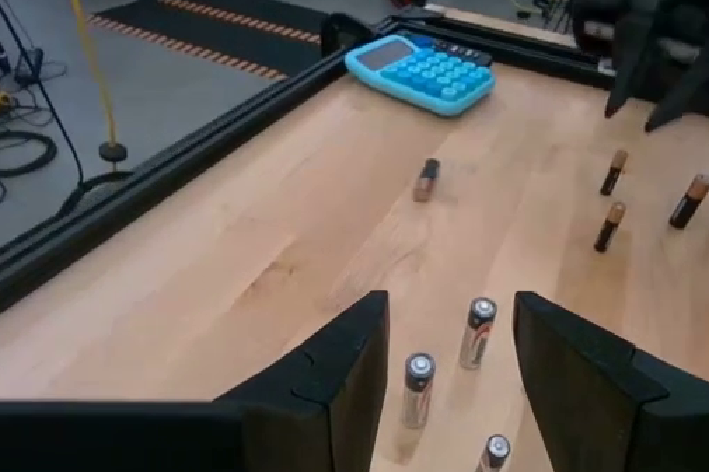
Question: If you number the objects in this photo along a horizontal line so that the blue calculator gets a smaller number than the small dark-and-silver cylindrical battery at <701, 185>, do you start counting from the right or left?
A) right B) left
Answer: B)

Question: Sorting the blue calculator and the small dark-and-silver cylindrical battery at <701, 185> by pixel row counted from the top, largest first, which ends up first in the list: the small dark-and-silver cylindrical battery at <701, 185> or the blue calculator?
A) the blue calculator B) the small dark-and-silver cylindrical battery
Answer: B)

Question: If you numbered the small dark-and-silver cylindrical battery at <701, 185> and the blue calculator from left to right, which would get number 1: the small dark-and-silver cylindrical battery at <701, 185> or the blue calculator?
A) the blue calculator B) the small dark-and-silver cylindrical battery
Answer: A)

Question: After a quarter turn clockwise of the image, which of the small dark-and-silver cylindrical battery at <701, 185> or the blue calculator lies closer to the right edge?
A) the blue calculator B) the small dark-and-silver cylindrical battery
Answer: A)

